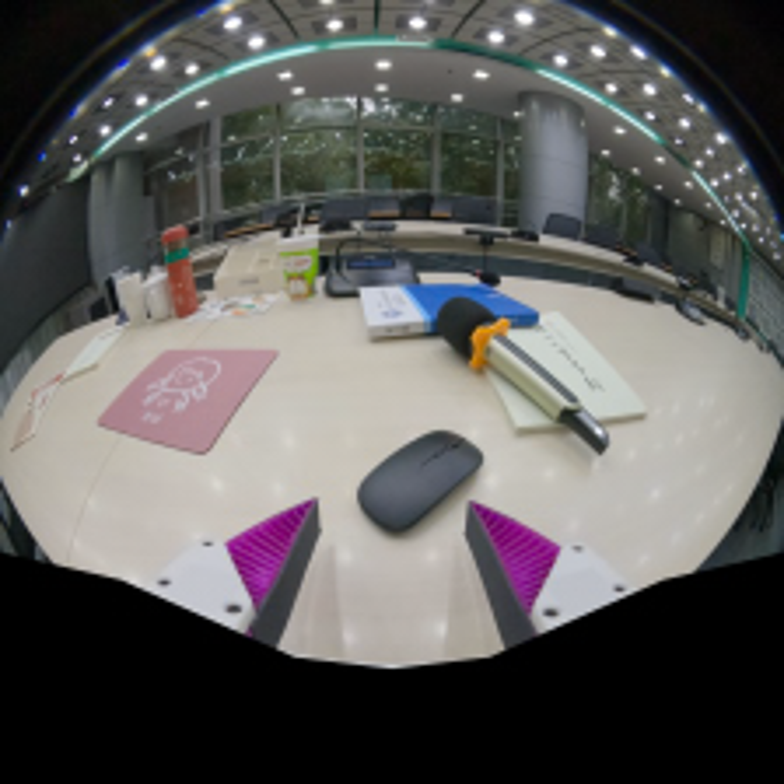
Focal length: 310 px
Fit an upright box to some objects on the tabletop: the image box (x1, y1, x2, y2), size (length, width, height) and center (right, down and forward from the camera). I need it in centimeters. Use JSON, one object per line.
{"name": "black computer mouse", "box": [357, 430, 483, 532], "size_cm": [10.2, 5.1, 2.3], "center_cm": [2.3, 6.9, 23.5]}

